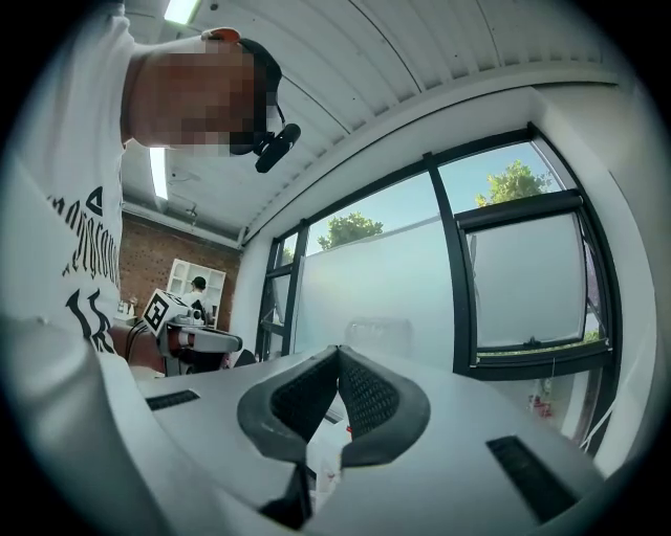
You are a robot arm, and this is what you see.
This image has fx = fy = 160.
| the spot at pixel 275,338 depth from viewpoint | 7.2 ft |
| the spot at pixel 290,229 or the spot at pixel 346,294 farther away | the spot at pixel 290,229 |
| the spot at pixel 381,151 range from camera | 3.8 ft |
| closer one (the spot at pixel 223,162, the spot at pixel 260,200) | the spot at pixel 223,162 |
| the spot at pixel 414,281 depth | 3.3 ft |
